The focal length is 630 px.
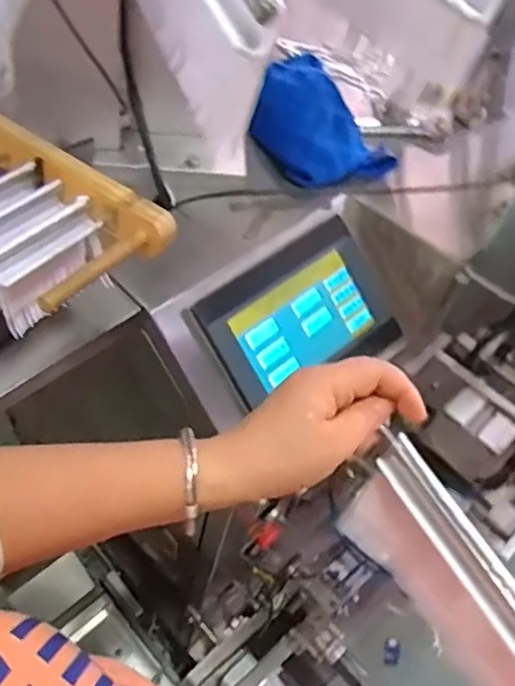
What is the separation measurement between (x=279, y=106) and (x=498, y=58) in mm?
233

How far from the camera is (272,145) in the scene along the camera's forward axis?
68.3 cm

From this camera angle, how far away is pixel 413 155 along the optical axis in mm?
746

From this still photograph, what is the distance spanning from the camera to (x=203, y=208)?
62.1 centimetres

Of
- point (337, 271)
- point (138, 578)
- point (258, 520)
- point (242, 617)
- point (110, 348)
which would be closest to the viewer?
point (110, 348)

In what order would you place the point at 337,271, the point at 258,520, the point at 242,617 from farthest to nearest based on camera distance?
the point at 242,617
the point at 258,520
the point at 337,271

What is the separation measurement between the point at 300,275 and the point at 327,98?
0.695ft

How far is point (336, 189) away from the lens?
677 millimetres

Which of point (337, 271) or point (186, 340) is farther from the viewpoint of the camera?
point (337, 271)

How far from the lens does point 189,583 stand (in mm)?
1150

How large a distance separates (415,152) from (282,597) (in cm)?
68.6

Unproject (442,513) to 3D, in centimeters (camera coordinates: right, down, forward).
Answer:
(9.9, 9.3, 35.6)

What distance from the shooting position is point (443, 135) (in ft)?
2.44

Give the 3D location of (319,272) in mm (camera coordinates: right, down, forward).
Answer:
(58, -69, 630)

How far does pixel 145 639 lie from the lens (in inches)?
42.67

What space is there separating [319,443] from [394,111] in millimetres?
539

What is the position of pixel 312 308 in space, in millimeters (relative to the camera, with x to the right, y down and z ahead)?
(51, -34, 619)

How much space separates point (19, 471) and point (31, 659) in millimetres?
101

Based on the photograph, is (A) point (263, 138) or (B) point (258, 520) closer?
(A) point (263, 138)

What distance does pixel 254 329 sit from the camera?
0.58 metres

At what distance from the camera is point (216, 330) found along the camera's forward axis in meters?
0.56

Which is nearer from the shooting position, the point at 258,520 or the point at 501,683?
the point at 501,683

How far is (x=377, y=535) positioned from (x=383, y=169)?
438mm
